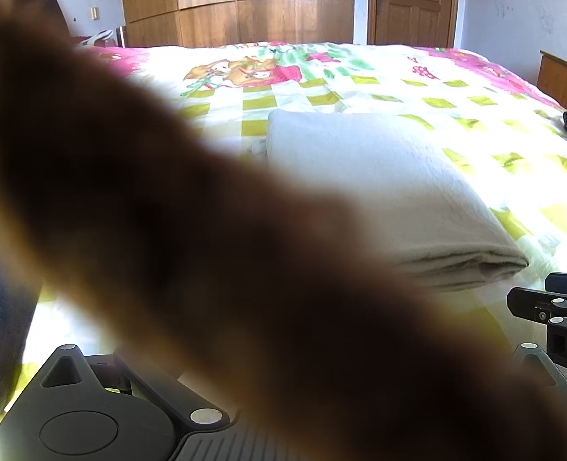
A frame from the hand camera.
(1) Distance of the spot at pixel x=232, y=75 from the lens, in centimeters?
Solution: 64.9 centimeters
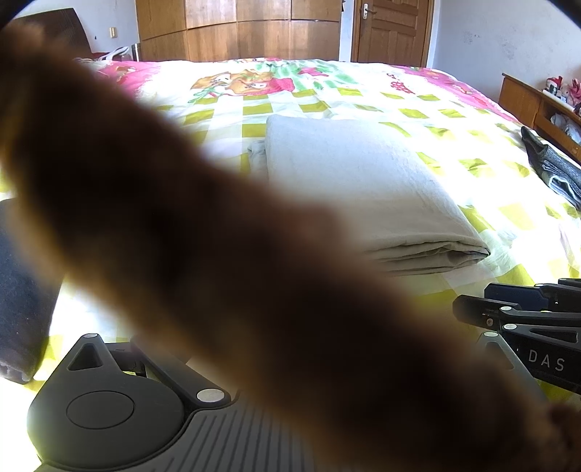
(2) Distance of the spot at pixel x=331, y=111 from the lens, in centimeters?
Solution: 42.5 centimeters
